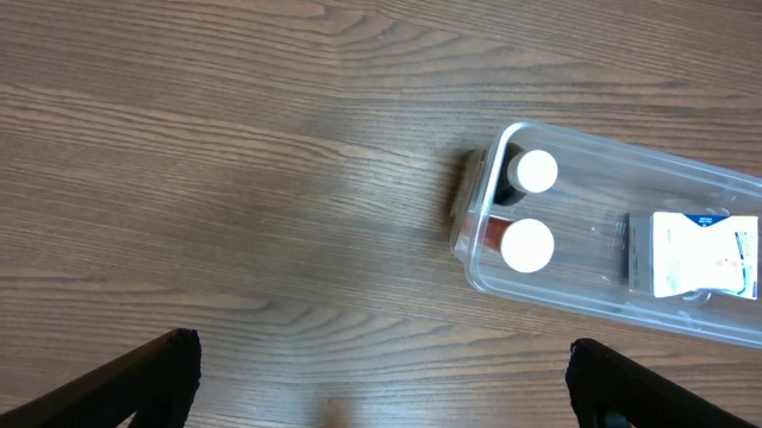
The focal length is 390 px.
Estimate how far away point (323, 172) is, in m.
0.368
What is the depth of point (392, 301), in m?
0.383
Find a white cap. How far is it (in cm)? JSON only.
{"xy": [528, 244], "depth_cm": 24.6}
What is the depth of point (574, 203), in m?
0.394
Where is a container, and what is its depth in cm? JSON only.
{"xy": [623, 180], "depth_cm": 39.6}
